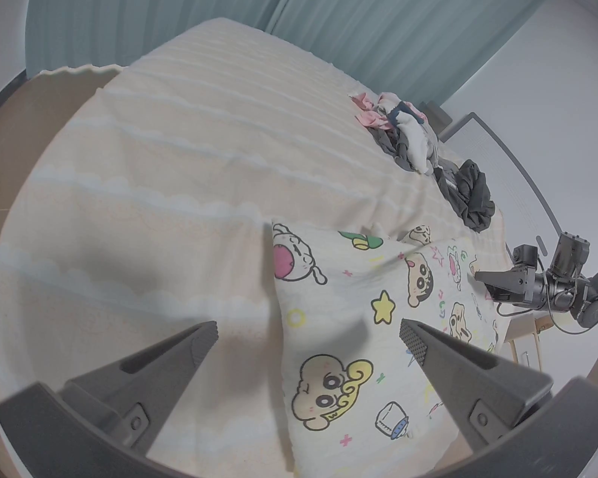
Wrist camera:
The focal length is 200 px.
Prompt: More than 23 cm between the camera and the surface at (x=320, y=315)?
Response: No

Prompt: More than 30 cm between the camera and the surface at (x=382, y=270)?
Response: No

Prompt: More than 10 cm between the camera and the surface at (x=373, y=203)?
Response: Yes

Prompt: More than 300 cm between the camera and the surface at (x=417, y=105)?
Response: No

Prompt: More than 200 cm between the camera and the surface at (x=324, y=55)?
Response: No

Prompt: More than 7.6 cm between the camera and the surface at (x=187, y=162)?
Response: Yes

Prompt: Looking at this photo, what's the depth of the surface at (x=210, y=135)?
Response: 19.0 cm

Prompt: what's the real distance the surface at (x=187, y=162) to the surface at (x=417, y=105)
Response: 216.4 cm

